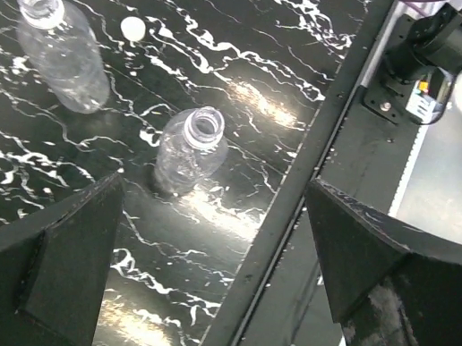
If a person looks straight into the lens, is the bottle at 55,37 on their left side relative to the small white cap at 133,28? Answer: no
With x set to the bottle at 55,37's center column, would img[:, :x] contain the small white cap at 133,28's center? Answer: no
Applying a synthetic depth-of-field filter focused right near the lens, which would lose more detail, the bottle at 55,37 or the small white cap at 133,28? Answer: the small white cap
